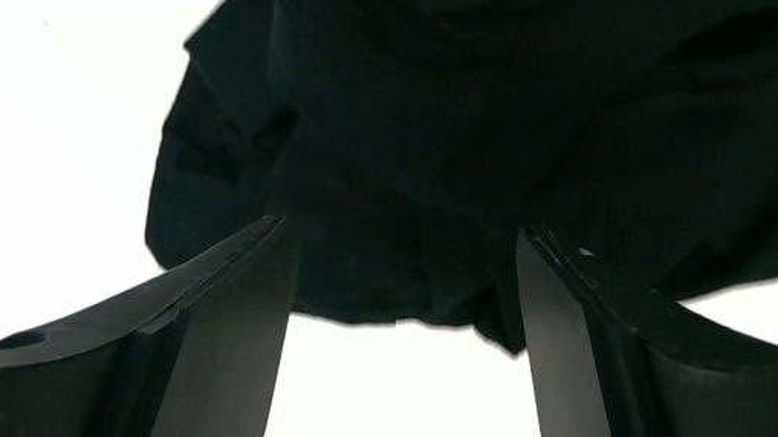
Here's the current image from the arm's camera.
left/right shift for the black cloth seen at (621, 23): Right 5.2 centimetres
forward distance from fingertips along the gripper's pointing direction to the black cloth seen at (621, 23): 3.4 centimetres
